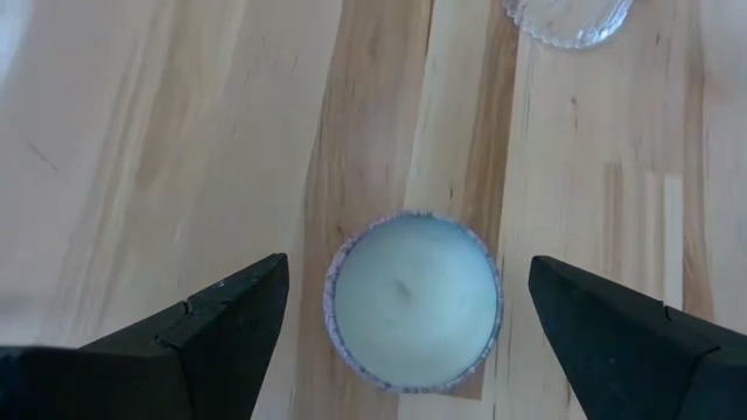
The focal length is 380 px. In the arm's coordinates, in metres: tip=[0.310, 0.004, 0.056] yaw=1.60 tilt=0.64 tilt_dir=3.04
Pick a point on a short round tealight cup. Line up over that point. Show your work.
Short round tealight cup: pixel (411, 299)
Spot straight below the gripper: (398, 287)
Gap right in the image ≈ 0.005 m
Gap up in the image ≈ -0.004 m
Image right, in the arm's axes = (cos(yaw), sin(yaw)) = (cos(1.60), sin(1.60)) = (-0.029, 1.000)
Image up, in the arm's axes = (-sin(yaw), cos(yaw)) = (-1.000, -0.029)
Move = gap right · image right + gap up · image up = 0.005 · (-0.029, 1.000) + (-0.004) · (-1.000, -0.029) = (0.004, 0.005) m
New position = tip + move = (0.310, 0.004) + (0.004, 0.005) = (0.314, 0.009) m
Distance to move = √(0.004² + 0.005²) = 0.006 m
Already lined up (within 0.02 m)? 0.006 < 0.02, so yes
